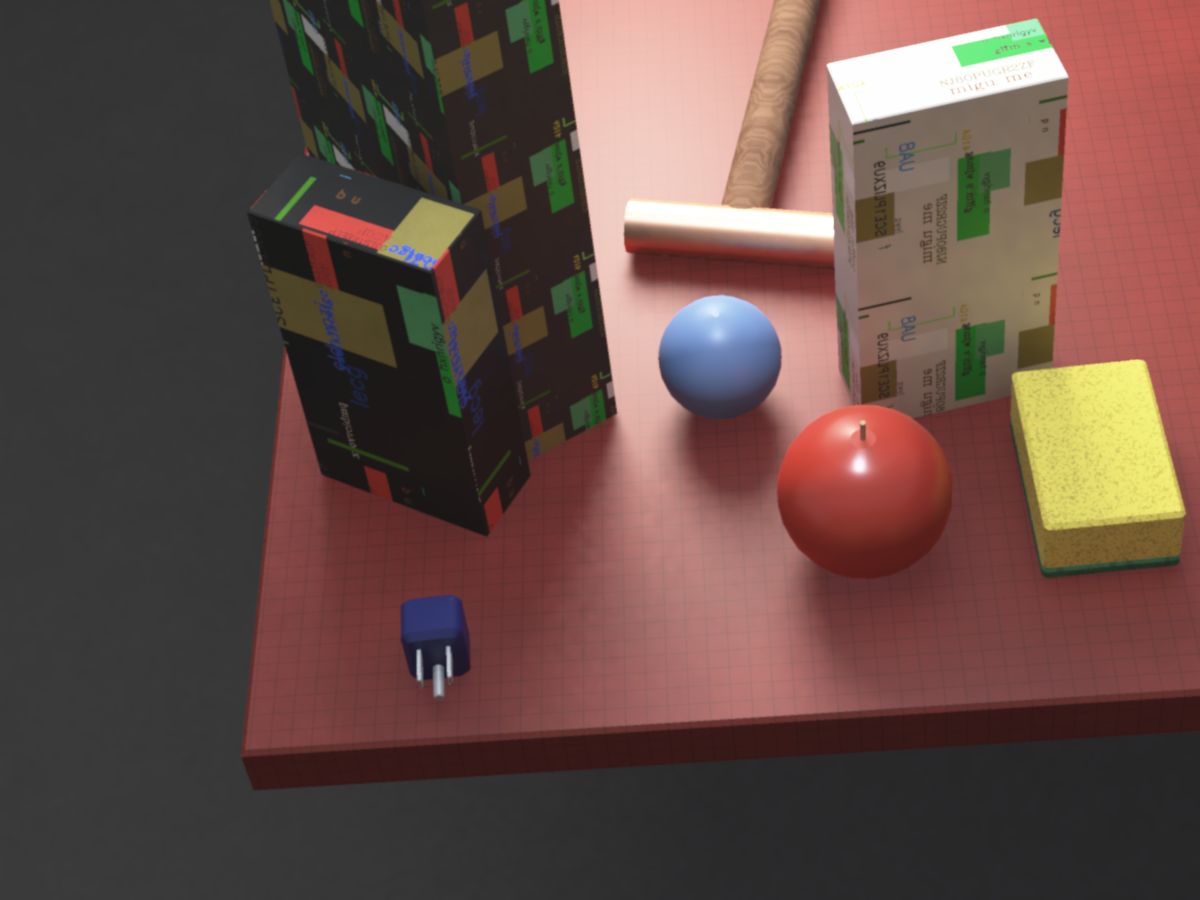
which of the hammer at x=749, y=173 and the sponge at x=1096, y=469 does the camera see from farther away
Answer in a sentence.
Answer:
The farther one is the hammer.
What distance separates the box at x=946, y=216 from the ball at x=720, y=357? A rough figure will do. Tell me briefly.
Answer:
Estimated: 125 mm.
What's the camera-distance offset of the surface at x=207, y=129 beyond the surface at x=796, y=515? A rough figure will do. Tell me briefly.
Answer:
1662 mm more distance.
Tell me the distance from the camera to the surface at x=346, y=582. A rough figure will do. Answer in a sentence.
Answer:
The depth is 1102 mm.
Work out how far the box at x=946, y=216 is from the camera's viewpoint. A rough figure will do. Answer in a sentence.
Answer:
Its depth is about 1040 mm.
